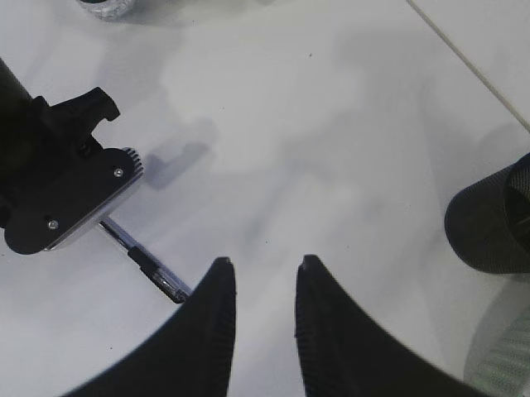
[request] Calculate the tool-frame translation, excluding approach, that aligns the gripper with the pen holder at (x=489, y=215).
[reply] right by 0.159 meters, down by 0.064 meters
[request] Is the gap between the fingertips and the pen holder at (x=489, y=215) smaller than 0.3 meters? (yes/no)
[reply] yes
